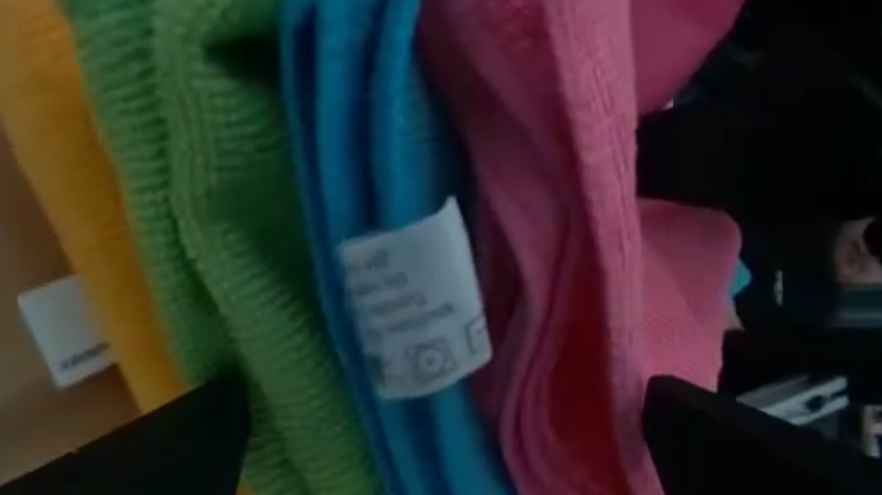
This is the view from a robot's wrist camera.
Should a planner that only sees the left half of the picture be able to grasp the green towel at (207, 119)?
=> Yes.
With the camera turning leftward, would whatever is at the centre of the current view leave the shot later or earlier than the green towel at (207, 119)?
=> Earlier.
